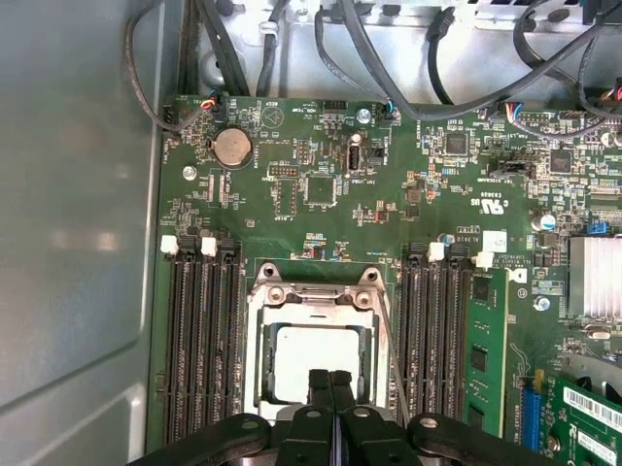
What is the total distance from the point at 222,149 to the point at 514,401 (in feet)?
0.68

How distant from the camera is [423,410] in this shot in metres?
0.20

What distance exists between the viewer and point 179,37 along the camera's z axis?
8.92 inches

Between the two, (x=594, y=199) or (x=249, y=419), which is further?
(x=594, y=199)

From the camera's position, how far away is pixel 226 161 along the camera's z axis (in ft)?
0.68

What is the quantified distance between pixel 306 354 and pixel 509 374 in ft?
0.36

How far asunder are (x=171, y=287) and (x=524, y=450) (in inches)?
6.69

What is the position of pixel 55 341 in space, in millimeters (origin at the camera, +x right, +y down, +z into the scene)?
(-89, 37, 134)

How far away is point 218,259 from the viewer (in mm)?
205

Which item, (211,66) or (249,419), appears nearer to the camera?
(249,419)

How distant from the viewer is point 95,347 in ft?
0.52

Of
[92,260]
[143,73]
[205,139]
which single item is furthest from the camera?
[205,139]

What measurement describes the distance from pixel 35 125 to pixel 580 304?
25.0 cm

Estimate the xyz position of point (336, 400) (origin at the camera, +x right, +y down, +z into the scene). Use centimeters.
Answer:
(0.9, 5.4, 12.7)

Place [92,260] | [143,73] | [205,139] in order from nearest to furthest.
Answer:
[92,260], [143,73], [205,139]

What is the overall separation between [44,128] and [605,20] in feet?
0.75

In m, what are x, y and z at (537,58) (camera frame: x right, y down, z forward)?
(0.120, -0.093, 0.199)

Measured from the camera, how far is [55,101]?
129 mm

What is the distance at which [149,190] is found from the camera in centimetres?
20.5

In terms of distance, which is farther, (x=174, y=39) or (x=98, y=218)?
(x=174, y=39)

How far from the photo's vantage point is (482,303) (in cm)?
18.9

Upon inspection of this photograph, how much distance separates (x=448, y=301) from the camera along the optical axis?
0.672 feet

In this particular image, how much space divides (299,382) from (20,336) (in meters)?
0.12
